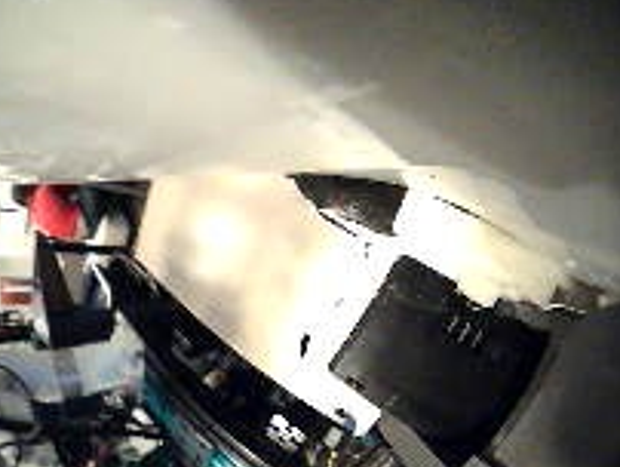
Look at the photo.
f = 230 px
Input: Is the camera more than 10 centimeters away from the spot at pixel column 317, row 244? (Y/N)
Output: Y
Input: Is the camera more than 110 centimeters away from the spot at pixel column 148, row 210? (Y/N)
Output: N
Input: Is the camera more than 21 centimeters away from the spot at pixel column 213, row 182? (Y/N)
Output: Y
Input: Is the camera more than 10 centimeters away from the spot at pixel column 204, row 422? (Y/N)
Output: Y
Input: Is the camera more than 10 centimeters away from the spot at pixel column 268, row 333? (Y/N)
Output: Y
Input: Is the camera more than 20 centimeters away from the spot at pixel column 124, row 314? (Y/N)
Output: Y
